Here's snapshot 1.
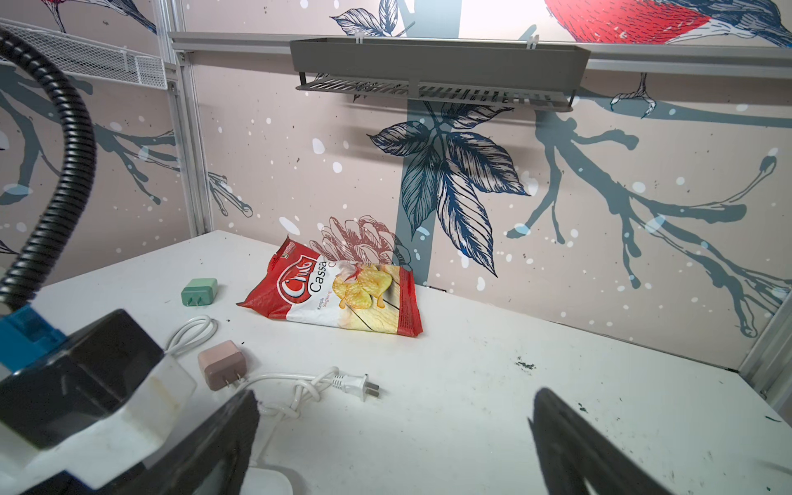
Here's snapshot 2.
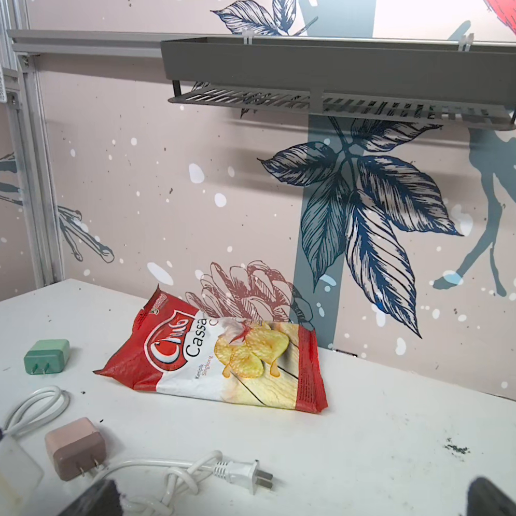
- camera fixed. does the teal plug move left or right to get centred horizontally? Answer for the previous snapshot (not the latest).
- right
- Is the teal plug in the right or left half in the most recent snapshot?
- left
